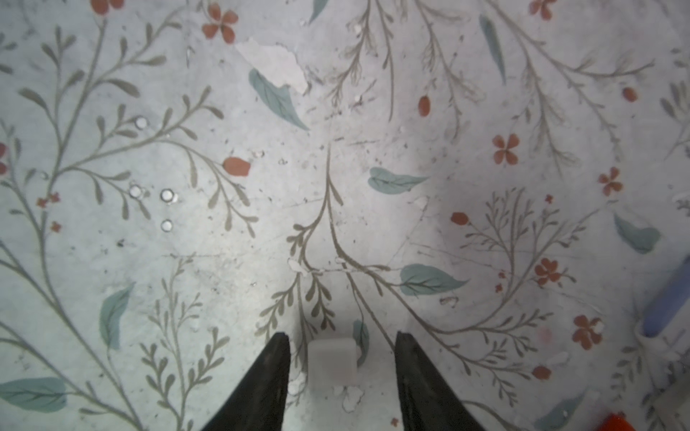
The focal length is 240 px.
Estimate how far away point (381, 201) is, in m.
0.11
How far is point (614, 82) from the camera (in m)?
0.11
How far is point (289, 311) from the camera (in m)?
0.11
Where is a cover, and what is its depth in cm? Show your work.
Position in the image: (333, 360)
Edges: (333, 337), (335, 385)
Size in the image = sqrt((335 - 333)**2 + (385 - 337)**2) = 48 px
Actual size ~ 2.1 cm
Depth = focal length * actual size / size in the image = 240 * 2.1 / 48 = 10.5 cm
